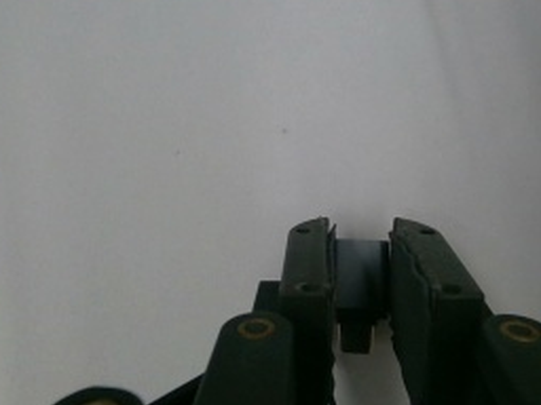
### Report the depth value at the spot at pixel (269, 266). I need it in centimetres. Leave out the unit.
11.8

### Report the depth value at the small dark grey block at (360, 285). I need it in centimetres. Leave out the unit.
8.5

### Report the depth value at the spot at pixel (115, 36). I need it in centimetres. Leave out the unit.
13.9

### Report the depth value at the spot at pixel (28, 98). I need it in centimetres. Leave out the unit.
14.0

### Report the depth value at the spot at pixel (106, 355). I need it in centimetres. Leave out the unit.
12.1

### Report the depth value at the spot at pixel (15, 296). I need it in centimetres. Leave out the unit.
12.8

